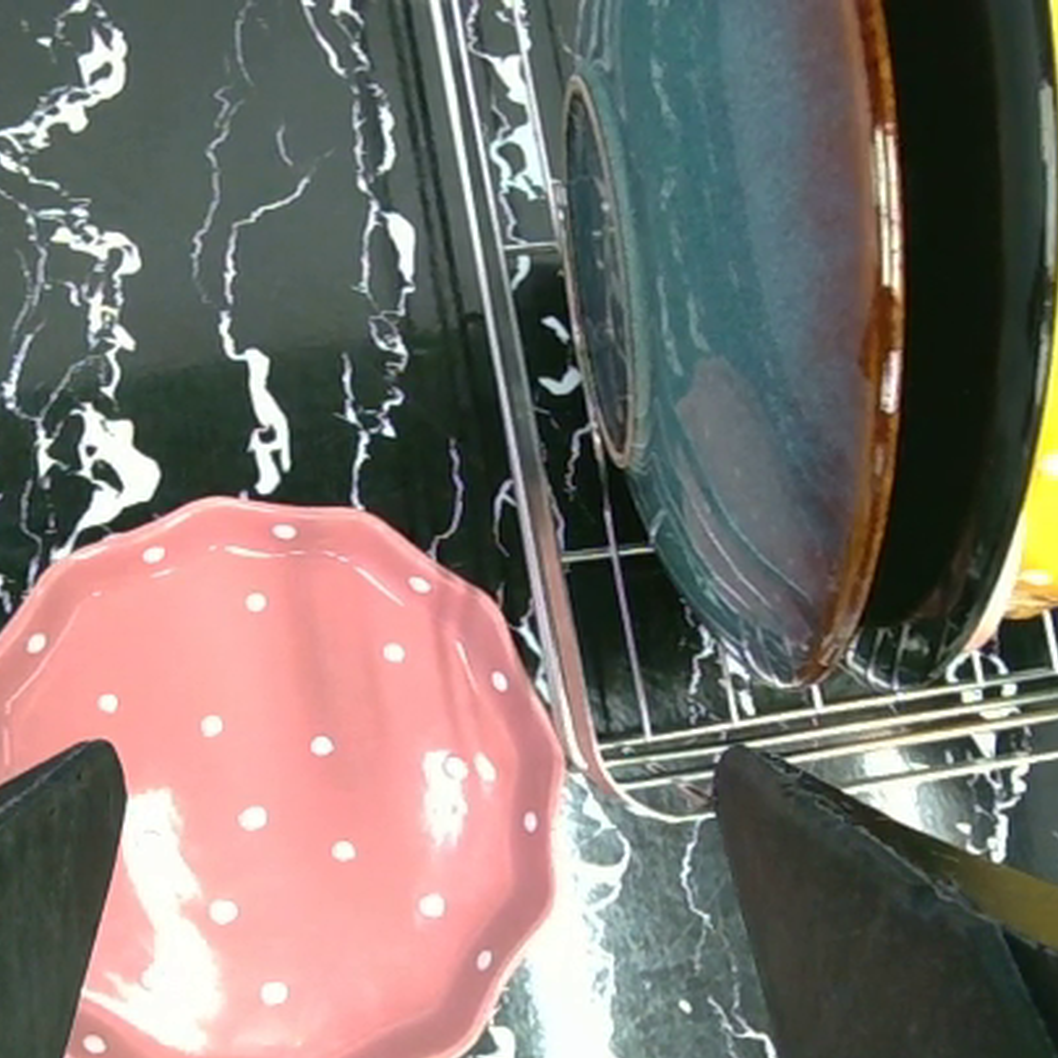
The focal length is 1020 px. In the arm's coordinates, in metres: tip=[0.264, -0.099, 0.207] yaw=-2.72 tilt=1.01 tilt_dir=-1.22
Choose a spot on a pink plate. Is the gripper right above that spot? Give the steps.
Pink plate: pixel (317, 706)
Going straight down, the gripper lands at: (371, 774)
Offset right in the picture ≈ -0.019 m
Offset up in the picture ≈ 0.022 m
Picture right, in the arm's axes = (cos(yaw), sin(yaw)) = (cos(-2.72), sin(-2.72)) = (-0.912, -0.409)
Picture up, in the arm's axes = (-sin(yaw), cos(yaw)) = (0.409, -0.912)
Move = offset right × picture right + offset up × picture up = -0.019 × (-0.912, -0.409) + 0.022 × (0.409, -0.912) = (0.026, -0.012) m
Goal = tip + move = (0.264, -0.099) + (0.026, -0.012) = (0.290, -0.111) m
Distance to move = √(0.026² + (-0.012)²) = 0.029 m
Lined up (within 0.02 m)? 0.029 ≥ 0.02, so no
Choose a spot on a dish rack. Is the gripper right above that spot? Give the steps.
Dish rack: pixel (649, 698)
Going straight down, the gripper lands at: (371, 774)
Offset right in the picture ≈ 0.097 m
Offset up in the picture ≈ 0.026 m
Picture right, in the arm's axes = (cos(yaw), sin(yaw)) = (cos(-2.72), sin(-2.72)) = (-0.912, -0.409)
Picture up, in the arm's axes = (-sin(yaw), cos(yaw)) = (0.409, -0.912)
Move = offset right × picture right + offset up × picture up = 0.097 × (-0.912, -0.409) + 0.026 × (0.409, -0.912) = (-0.078, -0.063) m
Goal = tip + move = (0.264, -0.099) + (-0.078, -0.063) = (0.186, -0.162) m
Distance to move = √((-0.078)² + (-0.063)²) = 0.100 m
Lined up (within 0.02 m)? 0.100 ≥ 0.02, so no
